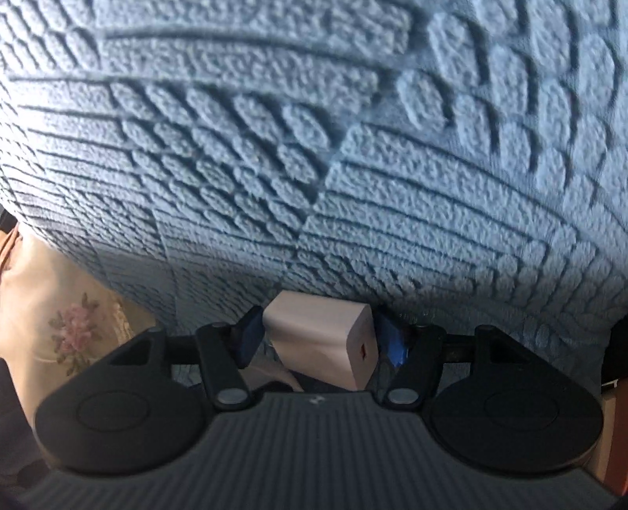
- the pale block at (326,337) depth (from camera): 10.3 centimetres
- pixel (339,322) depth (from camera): 10.4 centimetres
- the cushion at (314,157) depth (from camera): 7.5 centimetres
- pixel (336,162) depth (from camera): 7.6 centimetres
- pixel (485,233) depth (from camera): 8.1 centimetres
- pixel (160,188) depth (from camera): 10.1 centimetres
